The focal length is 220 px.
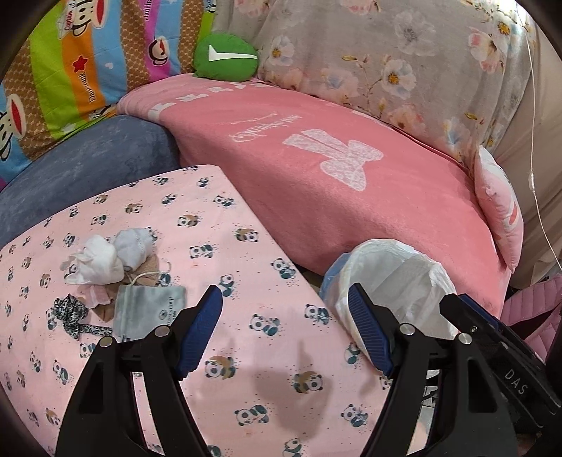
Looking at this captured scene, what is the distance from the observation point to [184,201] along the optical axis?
0.352 metres

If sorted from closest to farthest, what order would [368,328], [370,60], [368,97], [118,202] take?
[368,328] < [118,202] < [370,60] < [368,97]

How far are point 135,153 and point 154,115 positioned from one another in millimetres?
158

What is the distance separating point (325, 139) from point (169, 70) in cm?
85.8

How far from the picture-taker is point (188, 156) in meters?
0.567

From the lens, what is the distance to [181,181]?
15.30 inches

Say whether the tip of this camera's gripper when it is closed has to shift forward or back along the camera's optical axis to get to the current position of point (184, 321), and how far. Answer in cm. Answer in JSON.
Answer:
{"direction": "back", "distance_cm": 5.1}

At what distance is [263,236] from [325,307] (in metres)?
0.144

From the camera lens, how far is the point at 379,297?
0.450m

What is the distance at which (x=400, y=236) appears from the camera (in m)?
0.365

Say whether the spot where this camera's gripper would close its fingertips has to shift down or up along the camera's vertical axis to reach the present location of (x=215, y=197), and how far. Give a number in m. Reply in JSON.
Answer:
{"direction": "up", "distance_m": 0.095}

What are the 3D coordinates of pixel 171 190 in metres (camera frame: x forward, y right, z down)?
(0.365, -0.217, -0.076)

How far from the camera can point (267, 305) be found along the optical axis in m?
0.263

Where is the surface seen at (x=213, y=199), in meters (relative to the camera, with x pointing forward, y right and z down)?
(0.371, -0.131, -0.056)

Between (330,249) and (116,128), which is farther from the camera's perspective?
(116,128)

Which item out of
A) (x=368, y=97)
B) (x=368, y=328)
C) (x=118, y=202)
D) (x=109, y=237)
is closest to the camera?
(x=368, y=328)

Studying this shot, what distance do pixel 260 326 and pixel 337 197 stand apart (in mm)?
267

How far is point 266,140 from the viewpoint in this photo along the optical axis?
1.506 ft

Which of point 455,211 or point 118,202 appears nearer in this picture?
point 118,202

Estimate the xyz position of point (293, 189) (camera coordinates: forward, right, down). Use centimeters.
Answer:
(42.8, 1.4, -8.2)

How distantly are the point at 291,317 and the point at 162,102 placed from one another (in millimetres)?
777

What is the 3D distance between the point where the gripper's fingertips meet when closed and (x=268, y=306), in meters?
0.147

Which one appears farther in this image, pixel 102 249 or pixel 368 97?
pixel 368 97

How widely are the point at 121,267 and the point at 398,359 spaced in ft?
0.930

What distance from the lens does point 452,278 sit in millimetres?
333

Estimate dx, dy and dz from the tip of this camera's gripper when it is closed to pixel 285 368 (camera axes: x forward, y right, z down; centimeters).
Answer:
(8.1, 0.0, 12.4)

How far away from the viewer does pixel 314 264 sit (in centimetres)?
49.9
